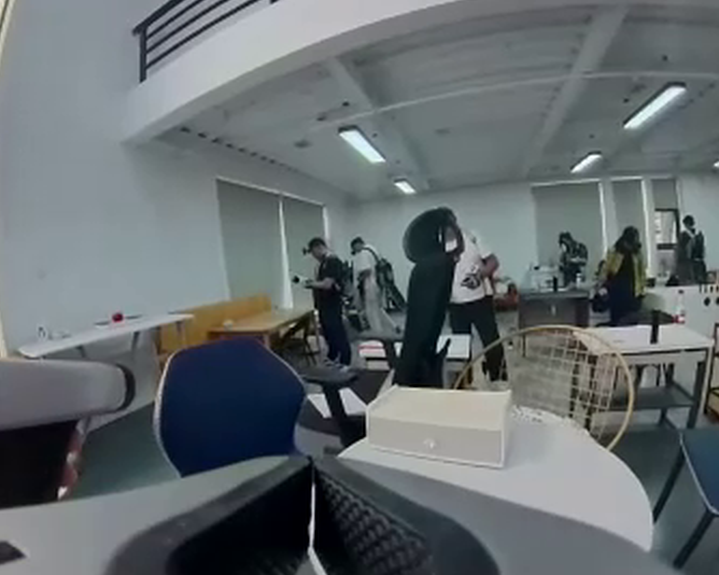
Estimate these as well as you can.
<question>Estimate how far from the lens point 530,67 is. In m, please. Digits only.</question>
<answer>2.51</answer>
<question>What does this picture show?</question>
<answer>A large room with tables, chairs and several people standing in the background, with a pale box on a white table near the camera and dark gripper parts at the bottom edge.</answer>
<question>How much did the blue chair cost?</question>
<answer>The photo can't show what the chair cost.</answer>
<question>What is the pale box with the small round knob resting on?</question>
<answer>A white table</answer>
